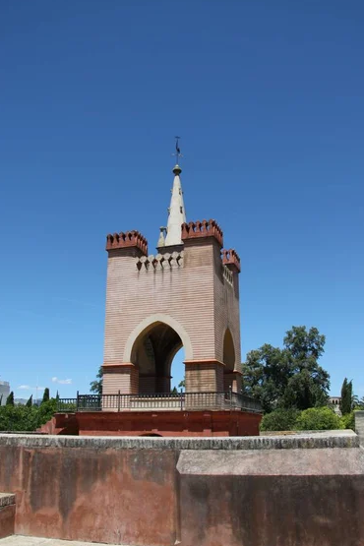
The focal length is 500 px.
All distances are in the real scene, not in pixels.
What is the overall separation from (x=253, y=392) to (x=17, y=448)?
4493 cm

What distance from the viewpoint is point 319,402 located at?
4794 centimetres

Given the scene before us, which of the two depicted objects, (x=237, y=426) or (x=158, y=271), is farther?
(x=158, y=271)

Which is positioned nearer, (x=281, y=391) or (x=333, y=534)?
(x=333, y=534)

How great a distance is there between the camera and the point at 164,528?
19.5 feet

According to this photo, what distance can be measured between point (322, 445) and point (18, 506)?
418 centimetres

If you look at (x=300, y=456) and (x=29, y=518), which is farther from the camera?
(x=29, y=518)

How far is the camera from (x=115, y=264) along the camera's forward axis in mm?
18481

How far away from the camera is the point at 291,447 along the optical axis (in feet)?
18.7

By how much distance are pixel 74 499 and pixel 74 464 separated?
0.42m

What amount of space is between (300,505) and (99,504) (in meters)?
2.55

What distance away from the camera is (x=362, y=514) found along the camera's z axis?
200 inches

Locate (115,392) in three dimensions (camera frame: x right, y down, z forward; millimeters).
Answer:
(-2275, 4082, 17045)

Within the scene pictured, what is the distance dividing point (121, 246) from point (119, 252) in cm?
23

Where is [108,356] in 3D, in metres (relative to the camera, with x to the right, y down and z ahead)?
(-2.58, 2.95, 17.55)

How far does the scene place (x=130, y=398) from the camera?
650 inches

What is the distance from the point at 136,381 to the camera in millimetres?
17513

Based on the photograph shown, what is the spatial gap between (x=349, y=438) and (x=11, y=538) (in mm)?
4547

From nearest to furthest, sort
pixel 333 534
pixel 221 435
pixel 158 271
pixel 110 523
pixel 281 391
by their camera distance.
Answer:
pixel 333 534 → pixel 110 523 → pixel 221 435 → pixel 158 271 → pixel 281 391

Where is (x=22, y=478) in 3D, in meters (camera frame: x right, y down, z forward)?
(-2.21, 2.84, 6.86)

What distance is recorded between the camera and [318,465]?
5403 mm

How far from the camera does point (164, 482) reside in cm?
604

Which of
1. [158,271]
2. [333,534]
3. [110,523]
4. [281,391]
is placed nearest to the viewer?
[333,534]
